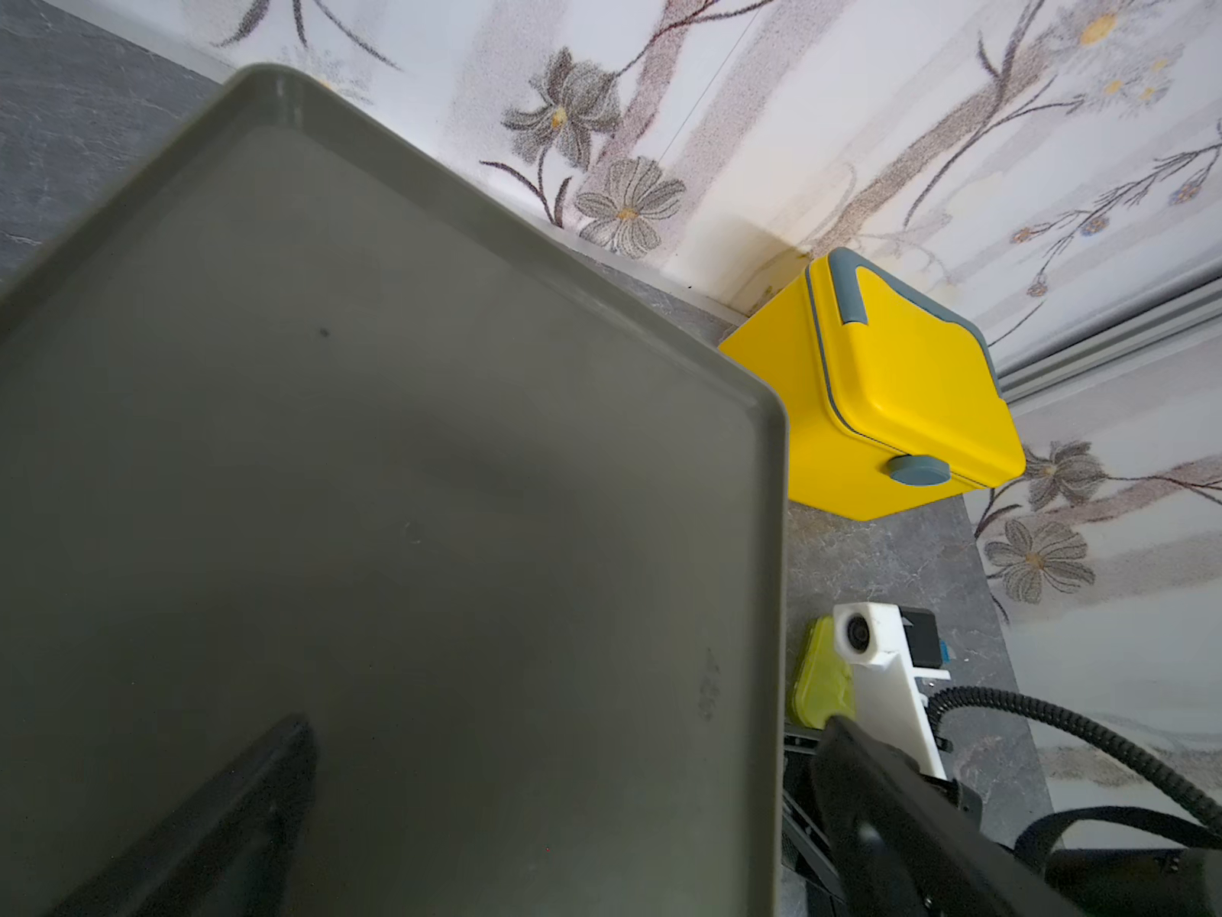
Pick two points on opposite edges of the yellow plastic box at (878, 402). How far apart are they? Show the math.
Actual span ≈ 23.7 cm
Opposite edges: (813, 261), (925, 503)
Span in the image = √((925 − 813)² + (503 − 261)²) = 267 px
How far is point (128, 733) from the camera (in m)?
0.088
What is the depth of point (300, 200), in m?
0.140
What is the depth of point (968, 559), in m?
0.637
